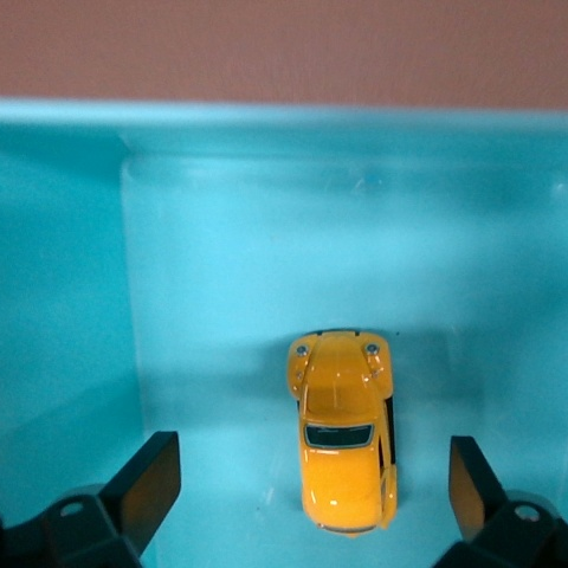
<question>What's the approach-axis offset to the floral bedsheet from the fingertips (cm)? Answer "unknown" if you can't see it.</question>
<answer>unknown</answer>
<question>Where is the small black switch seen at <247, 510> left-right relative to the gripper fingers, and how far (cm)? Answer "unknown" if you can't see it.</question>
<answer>unknown</answer>
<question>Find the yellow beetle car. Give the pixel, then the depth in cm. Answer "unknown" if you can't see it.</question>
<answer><343, 432>, 19.8 cm</answer>
